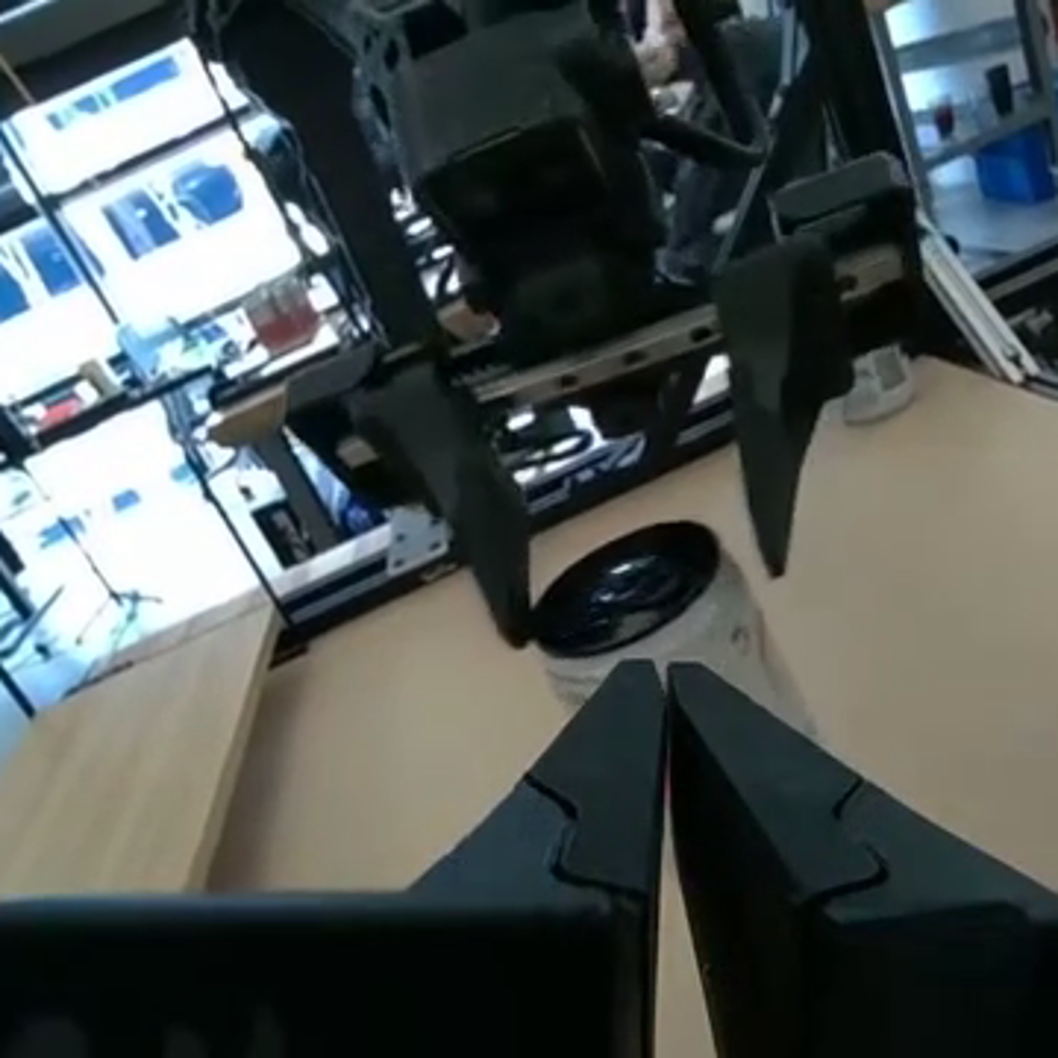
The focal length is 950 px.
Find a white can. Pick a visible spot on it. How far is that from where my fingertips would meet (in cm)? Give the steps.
Where the fingertips would meet: pixel (658, 706), depth ≈ 11.0 cm
White can: pixel (656, 603), depth ≈ 23.5 cm
Forward = object depth − fingertip depth = 23.5 − 11.0 = 12.5 cm
Right of the fingertips ≈ 1.1 cm
Down from the fingertips ≈ -0.3 cm
Total distance = √(forward² + right² + down²) = √(12.5² + 1.1² + (-0.3)²) = 12.6 cm
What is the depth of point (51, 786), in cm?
57.3
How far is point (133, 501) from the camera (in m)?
3.571
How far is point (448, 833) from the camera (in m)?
0.446
